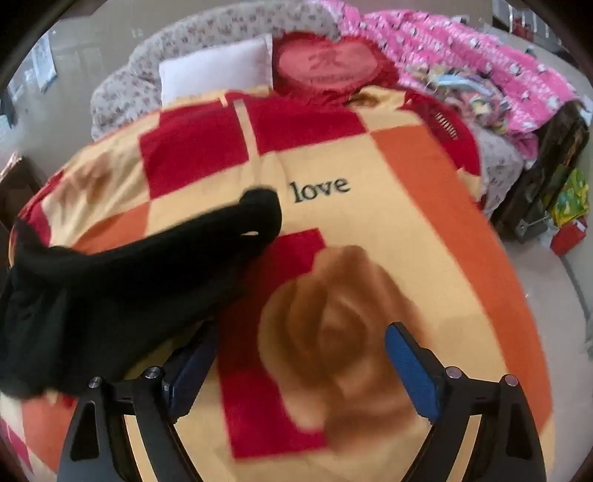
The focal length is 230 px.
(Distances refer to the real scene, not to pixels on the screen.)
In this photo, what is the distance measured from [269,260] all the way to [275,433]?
12.2cm

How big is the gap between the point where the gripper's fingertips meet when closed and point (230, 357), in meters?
0.052

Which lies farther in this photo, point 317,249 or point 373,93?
point 373,93

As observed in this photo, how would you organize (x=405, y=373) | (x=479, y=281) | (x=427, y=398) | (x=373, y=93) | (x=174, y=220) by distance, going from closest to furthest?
(x=427, y=398) → (x=405, y=373) → (x=479, y=281) → (x=174, y=220) → (x=373, y=93)

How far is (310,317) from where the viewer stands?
147 mm

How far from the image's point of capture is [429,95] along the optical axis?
0.374m

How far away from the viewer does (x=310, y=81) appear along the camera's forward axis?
0.540m

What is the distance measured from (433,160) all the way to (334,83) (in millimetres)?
535

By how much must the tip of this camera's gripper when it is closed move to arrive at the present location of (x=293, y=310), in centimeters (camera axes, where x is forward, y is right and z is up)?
(2.1, -0.4, 0.5)

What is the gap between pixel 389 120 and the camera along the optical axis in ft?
0.713

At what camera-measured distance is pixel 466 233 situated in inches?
6.38

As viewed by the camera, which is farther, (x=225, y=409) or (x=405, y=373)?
(x=225, y=409)

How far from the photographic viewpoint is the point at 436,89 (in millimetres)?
420

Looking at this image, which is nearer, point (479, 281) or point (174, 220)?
point (479, 281)

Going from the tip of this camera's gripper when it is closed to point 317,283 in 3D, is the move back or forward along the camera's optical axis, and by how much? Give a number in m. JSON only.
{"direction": "forward", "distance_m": 0.032}

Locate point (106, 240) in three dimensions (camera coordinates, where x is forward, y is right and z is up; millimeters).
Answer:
(201, -230, 27)

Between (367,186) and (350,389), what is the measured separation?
0.172 metres

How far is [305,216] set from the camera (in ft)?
0.641

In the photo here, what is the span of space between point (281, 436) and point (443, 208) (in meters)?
0.221

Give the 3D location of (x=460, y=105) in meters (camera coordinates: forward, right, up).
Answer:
(0.372, 0.425, 0.414)

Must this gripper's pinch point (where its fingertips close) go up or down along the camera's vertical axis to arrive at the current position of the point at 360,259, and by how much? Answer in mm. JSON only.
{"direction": "up", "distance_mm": 39}

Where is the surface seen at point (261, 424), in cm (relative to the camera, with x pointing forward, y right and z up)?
(11.0, -2.2, -9.6)

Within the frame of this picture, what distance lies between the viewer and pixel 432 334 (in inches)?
5.04

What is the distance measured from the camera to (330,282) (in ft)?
0.526

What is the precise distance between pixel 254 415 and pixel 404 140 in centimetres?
28.7

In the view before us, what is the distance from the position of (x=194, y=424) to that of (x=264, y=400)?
0.170ft

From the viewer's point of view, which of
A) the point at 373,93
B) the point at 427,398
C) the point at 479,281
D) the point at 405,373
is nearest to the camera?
the point at 427,398
